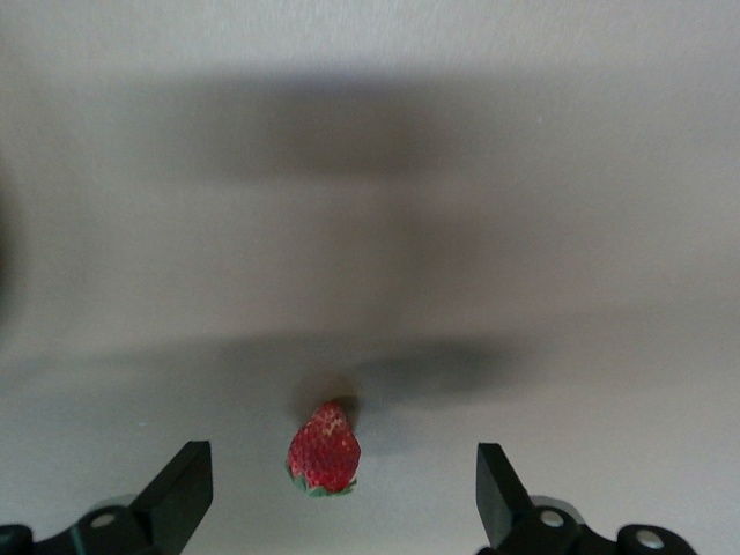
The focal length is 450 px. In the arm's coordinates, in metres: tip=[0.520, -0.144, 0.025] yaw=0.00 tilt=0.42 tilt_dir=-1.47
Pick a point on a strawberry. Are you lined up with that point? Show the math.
Strawberry: at (325, 448)
Spot straight below the gripper: (345, 393)
Gap right in the picture ~ -0.008 m
Gap up in the picture ~ -0.008 m
Picture right, in the arm's axes = (cos(yaw), sin(yaw)) = (cos(0.00), sin(0.00)) = (1.000, 0.000)
Picture up, in the arm's axes = (-sin(yaw), cos(yaw)) = (0.000, 1.000)
Move = gap right * picture right + gap up * picture up = -0.008 * (1.000, 0.000) + (-0.008) * (0.000, 1.000) = (-0.008, -0.008) m
New position = tip + move = (0.520, -0.144) + (-0.008, -0.008) = (0.512, -0.152) m
Length of the move = sqrt((-0.008)**2 + (-0.008)**2) = 0.011 m
Lined up (within 0.02 m)? 0.011 < 0.02, so yes
